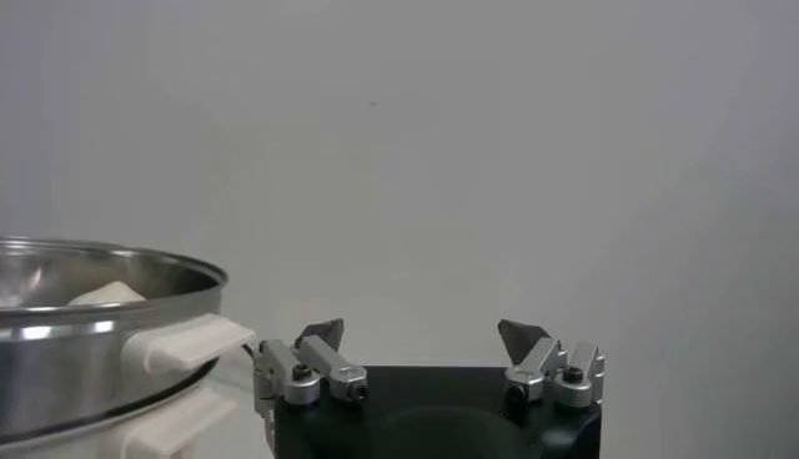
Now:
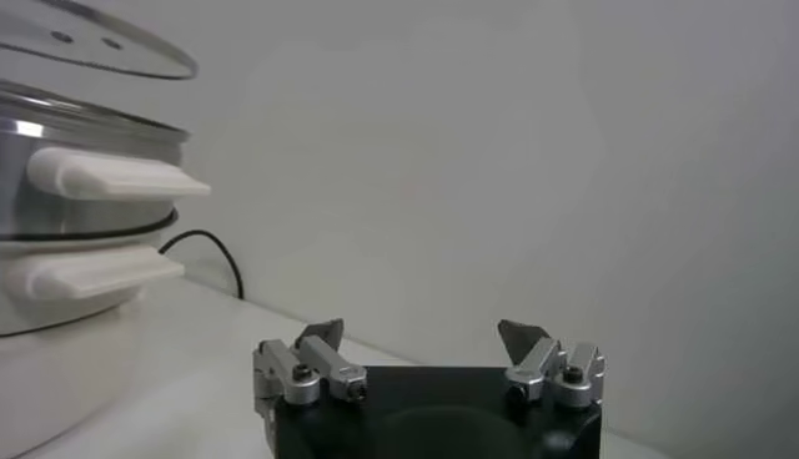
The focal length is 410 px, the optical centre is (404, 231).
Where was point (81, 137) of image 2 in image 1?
[155, 319]
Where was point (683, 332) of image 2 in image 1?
[683, 385]
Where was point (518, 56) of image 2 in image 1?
[496, 153]
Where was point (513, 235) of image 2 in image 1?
[515, 310]
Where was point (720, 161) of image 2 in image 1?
[687, 227]
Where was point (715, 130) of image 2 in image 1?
[677, 201]
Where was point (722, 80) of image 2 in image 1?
[674, 158]
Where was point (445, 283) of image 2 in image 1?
[458, 361]
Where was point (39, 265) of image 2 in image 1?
[128, 432]
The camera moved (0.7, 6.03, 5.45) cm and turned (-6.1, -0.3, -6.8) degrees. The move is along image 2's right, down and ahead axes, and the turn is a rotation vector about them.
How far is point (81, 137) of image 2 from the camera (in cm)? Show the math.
Same point in image 1: (155, 319)
Lens distortion: small
Without the rotation = (155, 319) rotated by (6.1, 0.3, 6.8) degrees = (155, 245)
Disparity in y = 245 - 137 = 108 px
Pixels from centre = 245 - 231 = 14 px
Depth = (focal length · move down - pixels from centre · move ahead) / disparity = (410 · 6.03 - 14 · 5.45) / 108 = (2472.3 - 76.3) / 108 = 2396 / 108 = 22.2 cm
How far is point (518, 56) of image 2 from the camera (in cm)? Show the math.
Same point in image 1: (496, 153)
Lens distortion: small
Without the rotation = (496, 153) rotated by (6.1, 0.3, 6.8) degrees = (512, 119)
Disparity in y = 119 - 56 = 63 px
Pixels from centre = 119 - 231 = -112 px
Depth = (focal length · move down - pixels from centre · move ahead) / disparity = (410 · 6.03 - (-112) · 5.45) / 63 = (2472.3 - (-610.4)) / 63 = 3082.7 / 63 = 48.9 cm
